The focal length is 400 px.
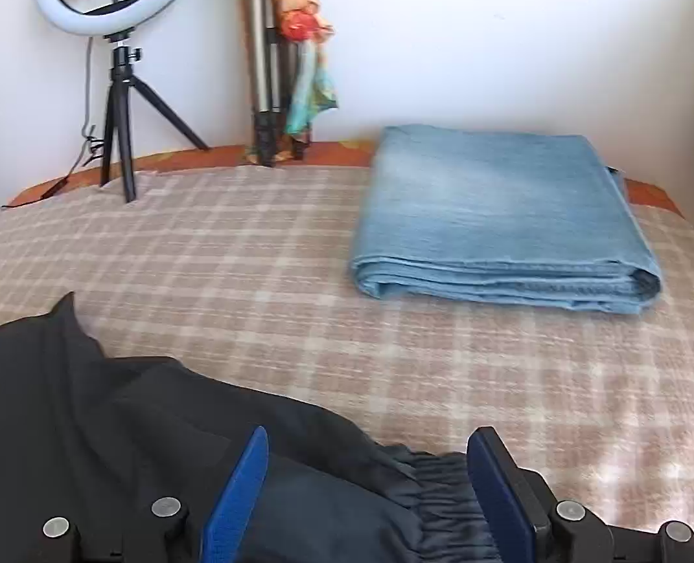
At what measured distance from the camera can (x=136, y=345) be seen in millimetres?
271

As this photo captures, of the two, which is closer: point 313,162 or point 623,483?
point 623,483

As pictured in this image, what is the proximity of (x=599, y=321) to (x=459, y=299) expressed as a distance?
0.365ft

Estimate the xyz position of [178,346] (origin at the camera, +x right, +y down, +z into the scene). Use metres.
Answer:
(-0.122, 0.045, 0.268)

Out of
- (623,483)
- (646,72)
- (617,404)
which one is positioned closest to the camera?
(623,483)

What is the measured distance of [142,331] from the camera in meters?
0.282

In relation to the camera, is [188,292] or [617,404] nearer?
[617,404]

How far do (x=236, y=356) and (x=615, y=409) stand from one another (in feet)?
0.832

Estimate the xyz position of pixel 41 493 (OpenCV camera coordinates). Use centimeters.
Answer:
(-19.2, 12.2, 16.4)

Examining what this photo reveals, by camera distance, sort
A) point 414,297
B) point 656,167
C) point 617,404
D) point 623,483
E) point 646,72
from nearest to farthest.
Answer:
point 623,483, point 617,404, point 414,297, point 646,72, point 656,167

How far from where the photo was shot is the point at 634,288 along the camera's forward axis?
24.4 cm

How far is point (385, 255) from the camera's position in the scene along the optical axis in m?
0.272

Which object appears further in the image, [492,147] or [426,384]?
[492,147]

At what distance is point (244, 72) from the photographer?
0.453 meters

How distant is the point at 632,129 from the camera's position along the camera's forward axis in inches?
15.56

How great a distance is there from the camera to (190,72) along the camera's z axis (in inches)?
17.99

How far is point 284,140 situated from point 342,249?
0.634ft

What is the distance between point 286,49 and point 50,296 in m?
0.356

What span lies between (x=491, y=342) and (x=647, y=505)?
15.0 cm

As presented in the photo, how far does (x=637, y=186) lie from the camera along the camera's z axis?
426mm

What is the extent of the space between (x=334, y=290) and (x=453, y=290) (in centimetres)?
8.8

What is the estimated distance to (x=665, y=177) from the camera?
420 millimetres

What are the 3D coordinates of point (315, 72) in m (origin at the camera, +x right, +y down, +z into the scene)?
(-0.036, -0.233, 0.399)
